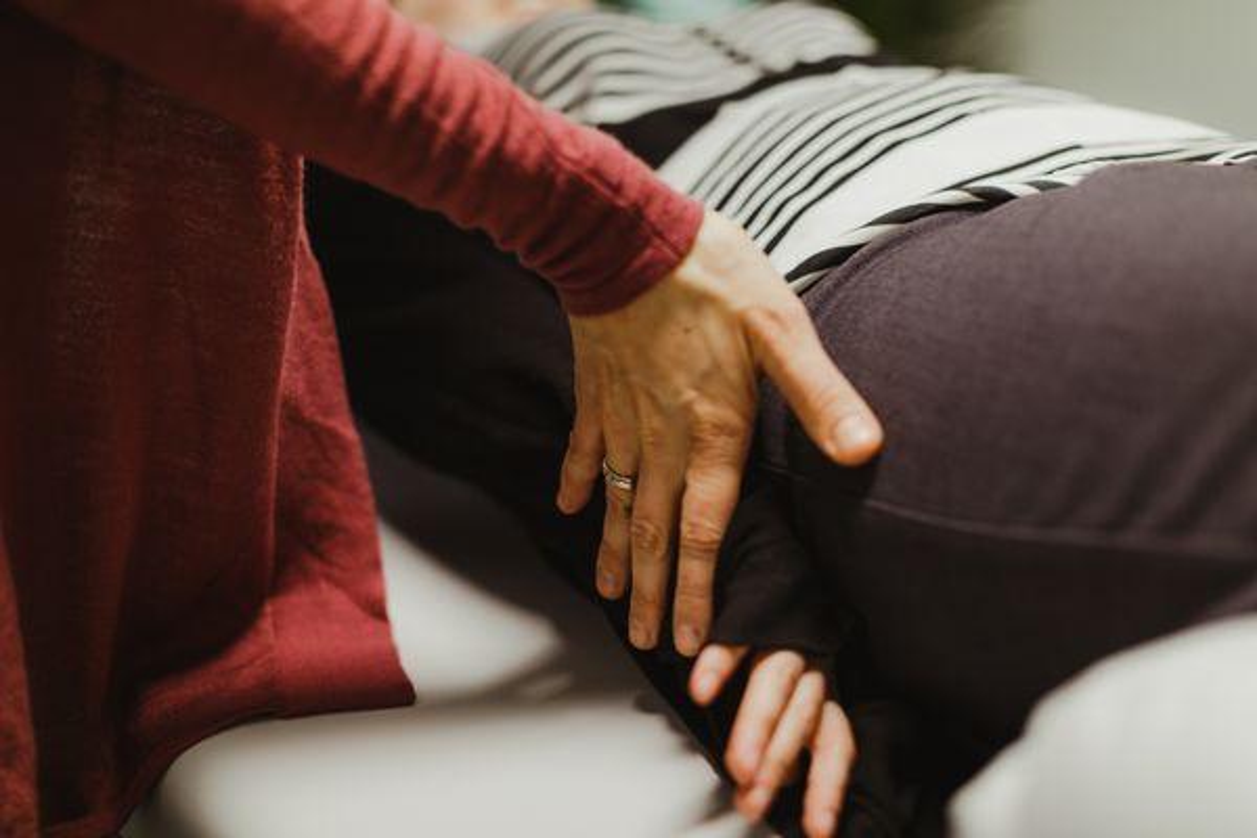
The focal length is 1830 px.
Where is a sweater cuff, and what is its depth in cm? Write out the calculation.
Pixel: (640, 256)
Edge pixels: (575, 315), (696, 202)
Span in pixels = sqrt((696 - 575)^2 + (315 - 202)^2) = 166 px
Actual span ≈ 7.3 cm
Distance = focal length * actual span / span in pixels = 1830 * 7.3 / 166 = 80.5 cm
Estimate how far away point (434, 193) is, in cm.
78.3
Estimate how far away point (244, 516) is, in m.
0.883
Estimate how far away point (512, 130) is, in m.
0.779
